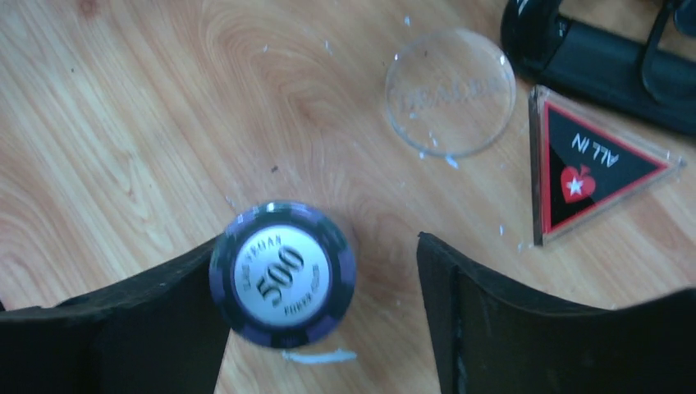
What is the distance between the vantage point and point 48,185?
0.171 meters

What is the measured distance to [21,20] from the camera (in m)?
0.179

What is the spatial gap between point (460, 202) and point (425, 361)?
72mm

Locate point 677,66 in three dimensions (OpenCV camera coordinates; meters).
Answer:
(0.130, -0.050, 0.136)

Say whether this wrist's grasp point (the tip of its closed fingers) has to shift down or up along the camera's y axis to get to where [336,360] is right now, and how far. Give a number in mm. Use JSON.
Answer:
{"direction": "down", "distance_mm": 56}

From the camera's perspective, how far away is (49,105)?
174 millimetres

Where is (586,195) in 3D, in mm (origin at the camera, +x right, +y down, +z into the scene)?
(104, 0, 150)

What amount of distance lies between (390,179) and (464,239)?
43 mm

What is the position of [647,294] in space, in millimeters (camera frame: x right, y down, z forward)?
(132, 43, 151)

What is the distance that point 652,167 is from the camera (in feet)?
0.489

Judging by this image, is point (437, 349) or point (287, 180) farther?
point (287, 180)

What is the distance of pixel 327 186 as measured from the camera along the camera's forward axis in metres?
0.163

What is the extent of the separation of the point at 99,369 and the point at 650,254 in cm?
20.0

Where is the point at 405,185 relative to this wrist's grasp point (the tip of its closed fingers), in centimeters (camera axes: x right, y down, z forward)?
(3.4, -2.2, 1.2)

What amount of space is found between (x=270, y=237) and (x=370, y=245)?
2.89 inches

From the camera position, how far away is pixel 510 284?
8.8cm

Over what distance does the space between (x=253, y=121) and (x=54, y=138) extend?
3.96 inches

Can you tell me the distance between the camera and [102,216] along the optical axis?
0.168 meters

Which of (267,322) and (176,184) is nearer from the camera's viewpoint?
(267,322)

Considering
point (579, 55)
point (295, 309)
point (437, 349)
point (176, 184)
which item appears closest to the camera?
point (295, 309)

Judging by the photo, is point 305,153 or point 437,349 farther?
point 305,153

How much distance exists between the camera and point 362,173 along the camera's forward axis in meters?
0.163

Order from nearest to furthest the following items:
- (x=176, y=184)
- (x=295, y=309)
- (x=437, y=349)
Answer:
(x=295, y=309), (x=437, y=349), (x=176, y=184)

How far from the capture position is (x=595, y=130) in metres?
0.152

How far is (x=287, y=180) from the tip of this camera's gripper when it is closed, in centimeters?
3.6

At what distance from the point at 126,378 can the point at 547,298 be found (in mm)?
91

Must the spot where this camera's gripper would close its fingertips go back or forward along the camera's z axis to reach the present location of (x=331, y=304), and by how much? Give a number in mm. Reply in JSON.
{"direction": "back", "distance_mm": 57}
